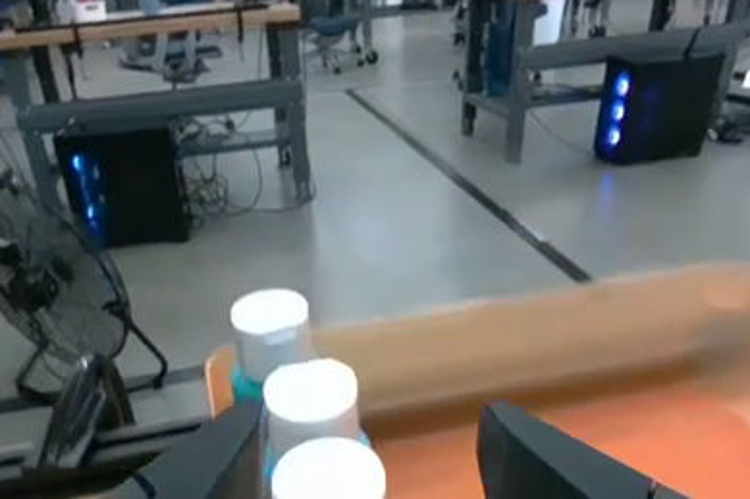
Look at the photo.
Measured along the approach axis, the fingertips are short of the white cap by 2.4 cm.
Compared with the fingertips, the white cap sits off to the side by 0.7 cm to the left.
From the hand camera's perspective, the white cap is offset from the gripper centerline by 2.9 cm down.
